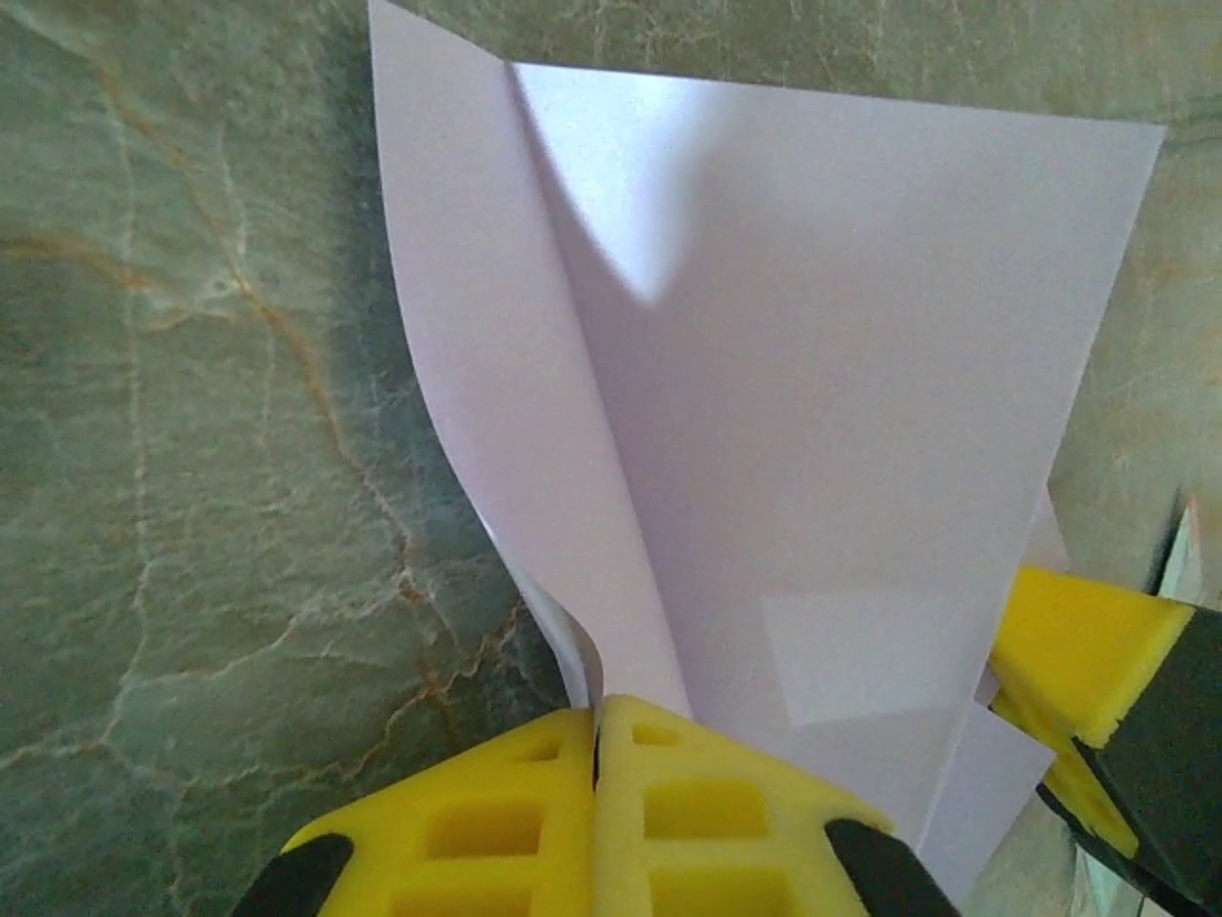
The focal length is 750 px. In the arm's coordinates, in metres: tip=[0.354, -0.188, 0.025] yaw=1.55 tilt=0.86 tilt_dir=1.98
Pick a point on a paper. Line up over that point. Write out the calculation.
Paper: at (749, 342)
Where the gripper would land: (544, 707)
Error right in the picture ≈ 0.038 m
Error up in the picture ≈ 0.050 m
Picture right, in the arm's axes = (cos(yaw), sin(yaw)) = (cos(1.55), sin(1.55)) = (0.021, 1.000)
Picture up, in the arm's axes = (-sin(yaw), cos(yaw)) = (-1.000, 0.021)
Move = error right × picture right + error up × picture up = 0.038 × (0.021, 1.000) + 0.050 × (-1.000, 0.021) = (-0.049, 0.039) m
Target = tip + move = (0.354, -0.188) + (-0.049, 0.039) = (0.305, -0.149) m
Length of the move = √((-0.049)² + 0.039²) = 0.063 m
Lined up already (within 0.02 m)? 0.063 ≥ 0.02, so no
